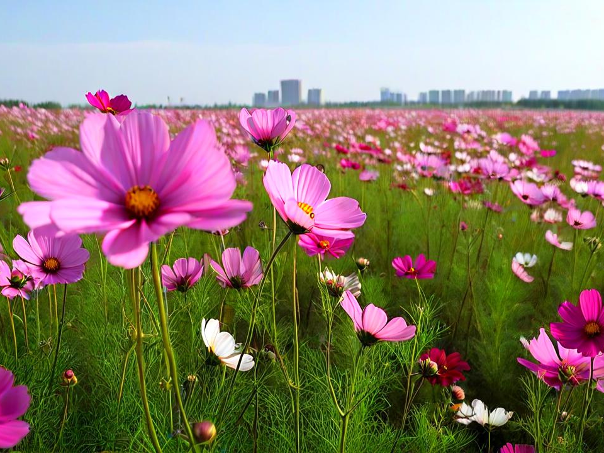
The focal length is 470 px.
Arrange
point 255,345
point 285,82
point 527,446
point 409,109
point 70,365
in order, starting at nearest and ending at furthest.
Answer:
point 527,446 → point 70,365 → point 255,345 → point 409,109 → point 285,82

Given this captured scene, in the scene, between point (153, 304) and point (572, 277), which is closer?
point (153, 304)

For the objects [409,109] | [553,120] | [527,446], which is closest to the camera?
[527,446]

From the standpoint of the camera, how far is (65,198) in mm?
351

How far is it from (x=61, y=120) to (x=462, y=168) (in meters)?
4.28

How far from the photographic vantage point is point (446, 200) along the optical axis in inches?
84.1

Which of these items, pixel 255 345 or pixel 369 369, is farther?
pixel 255 345

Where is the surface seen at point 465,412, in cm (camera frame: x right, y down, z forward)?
(30, 34, 84)

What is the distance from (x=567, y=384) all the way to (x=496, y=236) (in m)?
1.11

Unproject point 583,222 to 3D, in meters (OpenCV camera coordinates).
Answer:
(0.88, -0.01, 1.43)

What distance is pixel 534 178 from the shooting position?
7.20 ft

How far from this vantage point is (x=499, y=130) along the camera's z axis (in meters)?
5.83

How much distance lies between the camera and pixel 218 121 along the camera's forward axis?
439 centimetres

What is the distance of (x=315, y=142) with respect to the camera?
13.5 feet

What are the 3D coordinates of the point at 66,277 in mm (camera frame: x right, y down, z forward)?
(-333, 72, 691)

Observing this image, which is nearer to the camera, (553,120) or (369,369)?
(369,369)

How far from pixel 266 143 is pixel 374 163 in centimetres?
273

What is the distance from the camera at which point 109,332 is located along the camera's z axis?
847 millimetres

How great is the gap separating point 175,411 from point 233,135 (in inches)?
122

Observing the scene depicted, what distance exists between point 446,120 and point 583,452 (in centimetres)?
633

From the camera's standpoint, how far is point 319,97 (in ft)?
75.2

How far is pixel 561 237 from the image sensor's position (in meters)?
1.82

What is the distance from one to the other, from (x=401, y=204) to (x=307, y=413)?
4.41 feet
